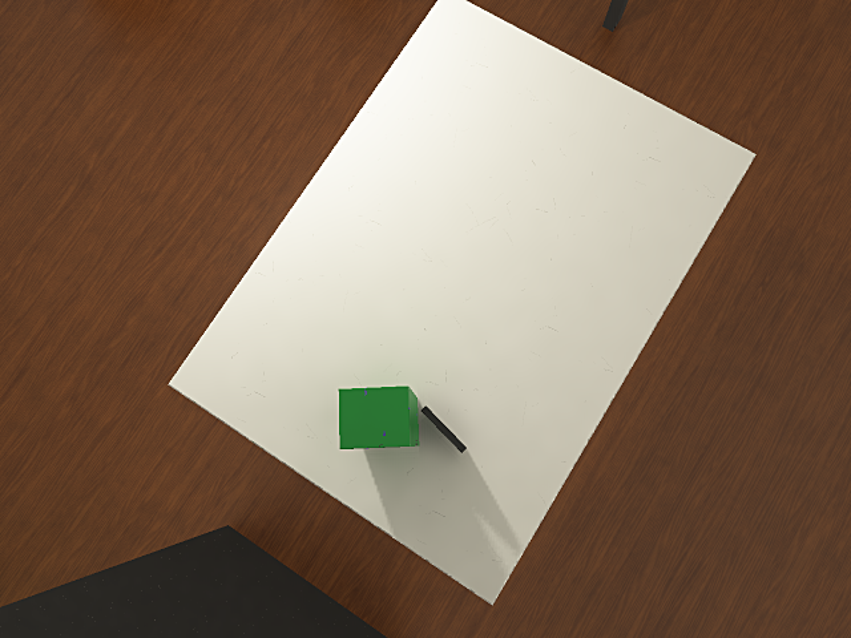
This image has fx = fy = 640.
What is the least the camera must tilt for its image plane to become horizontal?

11 degrees

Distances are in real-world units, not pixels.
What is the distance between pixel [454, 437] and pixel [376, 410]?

15.6cm

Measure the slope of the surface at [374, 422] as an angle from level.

0 degrees

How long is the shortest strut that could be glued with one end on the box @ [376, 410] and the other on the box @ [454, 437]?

0.6cm

